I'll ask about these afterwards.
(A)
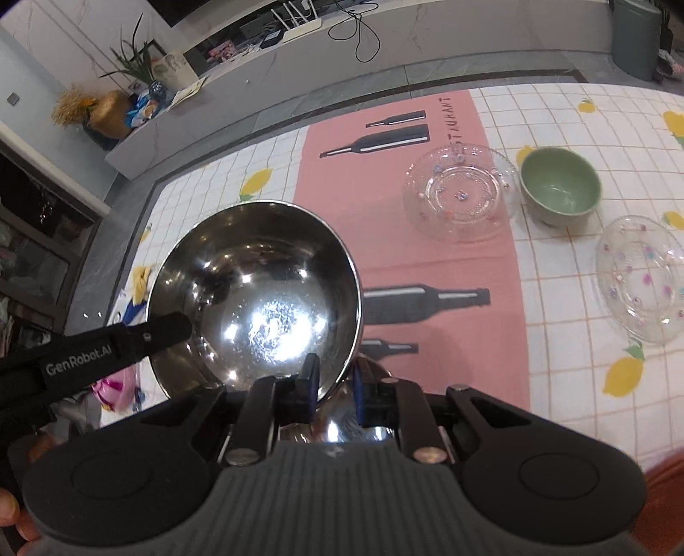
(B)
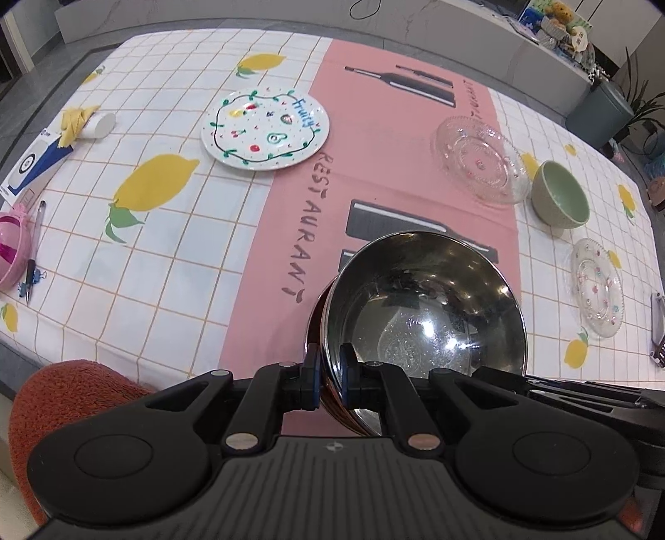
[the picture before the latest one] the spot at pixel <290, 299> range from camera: 18.0 centimetres
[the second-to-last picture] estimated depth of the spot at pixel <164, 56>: 127.2 centimetres
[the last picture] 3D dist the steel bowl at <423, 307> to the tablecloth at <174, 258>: 22.0 centimetres
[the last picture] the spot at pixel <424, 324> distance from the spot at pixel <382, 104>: 31.3 centimetres
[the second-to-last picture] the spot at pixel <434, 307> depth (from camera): 31.9 centimetres
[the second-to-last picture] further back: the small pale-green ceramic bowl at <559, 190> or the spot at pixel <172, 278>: The small pale-green ceramic bowl at <559, 190>
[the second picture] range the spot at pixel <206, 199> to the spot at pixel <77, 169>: 20.5 centimetres
